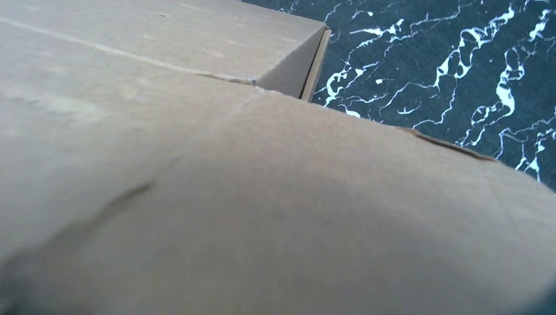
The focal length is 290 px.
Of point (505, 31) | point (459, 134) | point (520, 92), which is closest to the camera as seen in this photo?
point (459, 134)

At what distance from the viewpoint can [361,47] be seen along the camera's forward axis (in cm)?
28.8

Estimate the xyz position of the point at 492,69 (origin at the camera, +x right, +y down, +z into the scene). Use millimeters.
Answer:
(216, -91, 283)

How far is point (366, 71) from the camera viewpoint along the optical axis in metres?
0.277

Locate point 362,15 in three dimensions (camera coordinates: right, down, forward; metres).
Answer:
(0.091, -0.157, 0.306)

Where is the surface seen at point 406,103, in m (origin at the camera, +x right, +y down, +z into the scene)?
(0.120, -0.053, 0.264)

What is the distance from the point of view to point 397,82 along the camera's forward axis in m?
0.273

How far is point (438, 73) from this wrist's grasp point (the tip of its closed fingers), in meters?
0.234

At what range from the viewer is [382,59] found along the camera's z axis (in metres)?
0.284

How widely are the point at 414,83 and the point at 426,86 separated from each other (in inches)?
0.46

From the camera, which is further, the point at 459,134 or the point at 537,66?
the point at 537,66

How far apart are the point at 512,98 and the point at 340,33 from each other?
6.97 inches

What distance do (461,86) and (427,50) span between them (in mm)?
51

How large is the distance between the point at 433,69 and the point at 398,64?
0.036 meters

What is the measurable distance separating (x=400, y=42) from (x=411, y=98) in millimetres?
69

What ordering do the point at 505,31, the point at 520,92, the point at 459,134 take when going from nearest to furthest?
the point at 459,134 → the point at 520,92 → the point at 505,31

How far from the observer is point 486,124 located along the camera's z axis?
25.8 centimetres

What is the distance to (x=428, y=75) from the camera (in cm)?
27.7

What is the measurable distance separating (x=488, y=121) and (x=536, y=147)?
0.146 ft

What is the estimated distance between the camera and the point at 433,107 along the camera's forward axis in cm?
26.3

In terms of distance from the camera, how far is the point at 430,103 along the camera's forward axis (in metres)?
0.265

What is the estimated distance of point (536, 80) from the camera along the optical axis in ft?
0.916

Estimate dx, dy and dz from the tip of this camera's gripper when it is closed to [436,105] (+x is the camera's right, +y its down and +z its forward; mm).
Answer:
(155, -68, 115)
